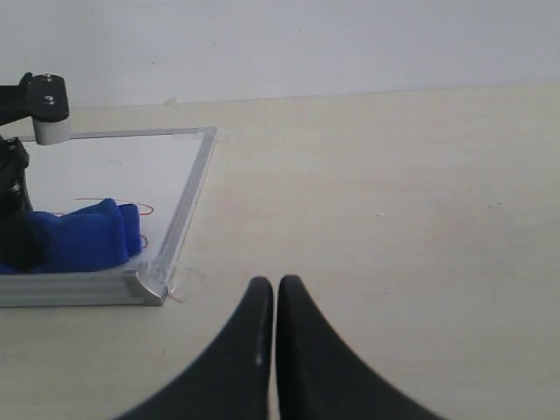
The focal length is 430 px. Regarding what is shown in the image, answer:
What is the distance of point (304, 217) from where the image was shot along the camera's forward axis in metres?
0.420

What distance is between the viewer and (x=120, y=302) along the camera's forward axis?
34.6 cm

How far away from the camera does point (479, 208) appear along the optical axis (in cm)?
40.5

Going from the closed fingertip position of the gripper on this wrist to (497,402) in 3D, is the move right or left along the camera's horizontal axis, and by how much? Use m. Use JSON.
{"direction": "right", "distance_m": 0.131}

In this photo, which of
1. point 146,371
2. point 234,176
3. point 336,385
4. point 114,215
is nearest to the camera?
point 336,385

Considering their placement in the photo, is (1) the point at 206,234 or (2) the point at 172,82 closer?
(1) the point at 206,234

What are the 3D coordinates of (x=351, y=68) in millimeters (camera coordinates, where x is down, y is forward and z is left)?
(-183, 638, -107)

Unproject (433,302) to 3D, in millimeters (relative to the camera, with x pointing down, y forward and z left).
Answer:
(82, 324, -115)

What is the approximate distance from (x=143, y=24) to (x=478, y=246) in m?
0.532

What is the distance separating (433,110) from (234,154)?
276 mm

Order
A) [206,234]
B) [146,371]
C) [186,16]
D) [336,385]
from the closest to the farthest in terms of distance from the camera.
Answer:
[336,385]
[146,371]
[206,234]
[186,16]

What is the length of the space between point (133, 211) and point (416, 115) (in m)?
0.388

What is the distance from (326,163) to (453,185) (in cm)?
13.8

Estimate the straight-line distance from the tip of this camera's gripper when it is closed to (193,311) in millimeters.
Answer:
235

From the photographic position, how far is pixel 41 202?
1.541 feet

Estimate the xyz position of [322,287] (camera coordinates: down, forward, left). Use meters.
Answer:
(0.076, 0.345, -0.035)

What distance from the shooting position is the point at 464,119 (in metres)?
0.556

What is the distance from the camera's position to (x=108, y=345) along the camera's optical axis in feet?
1.039

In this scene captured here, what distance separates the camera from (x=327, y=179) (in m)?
0.469

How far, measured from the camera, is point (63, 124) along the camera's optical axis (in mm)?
316

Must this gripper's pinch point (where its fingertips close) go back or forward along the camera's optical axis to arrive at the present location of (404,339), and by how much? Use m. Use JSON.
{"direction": "forward", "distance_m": 0.180}

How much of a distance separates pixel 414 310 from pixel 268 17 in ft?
1.494

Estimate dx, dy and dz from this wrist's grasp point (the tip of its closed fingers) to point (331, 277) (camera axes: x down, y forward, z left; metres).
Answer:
(0.038, 0.233, -0.043)

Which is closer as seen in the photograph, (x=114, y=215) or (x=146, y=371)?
(x=146, y=371)

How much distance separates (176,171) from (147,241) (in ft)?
0.395

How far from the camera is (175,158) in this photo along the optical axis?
0.527 meters

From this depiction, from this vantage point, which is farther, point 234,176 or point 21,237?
point 234,176
